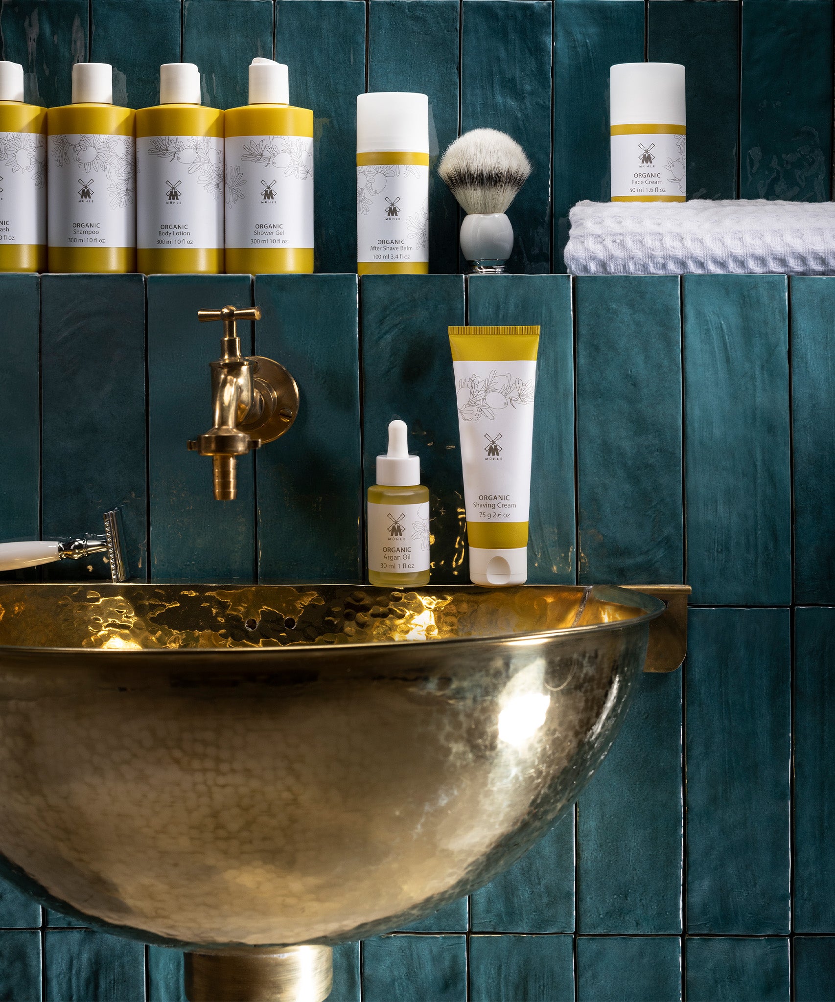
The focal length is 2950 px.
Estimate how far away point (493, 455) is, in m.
1.99
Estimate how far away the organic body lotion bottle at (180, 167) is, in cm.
202.4
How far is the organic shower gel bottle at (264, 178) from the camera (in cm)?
202.4
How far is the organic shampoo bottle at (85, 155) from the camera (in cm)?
202.4
